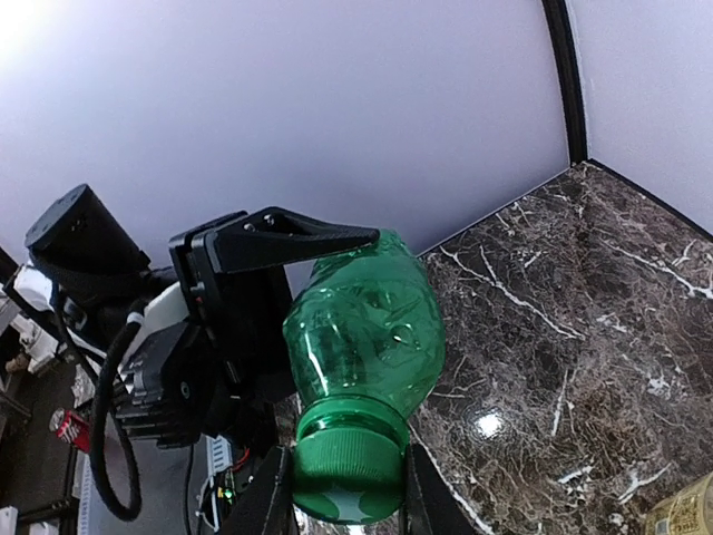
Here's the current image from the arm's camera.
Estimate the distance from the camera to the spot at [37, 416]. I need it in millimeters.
2192 millimeters
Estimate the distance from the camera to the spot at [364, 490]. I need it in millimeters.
78 millimeters
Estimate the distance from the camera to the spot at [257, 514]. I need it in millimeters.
62 millimeters
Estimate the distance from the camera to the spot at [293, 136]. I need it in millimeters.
511 millimeters
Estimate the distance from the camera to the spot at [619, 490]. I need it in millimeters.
275 millimeters
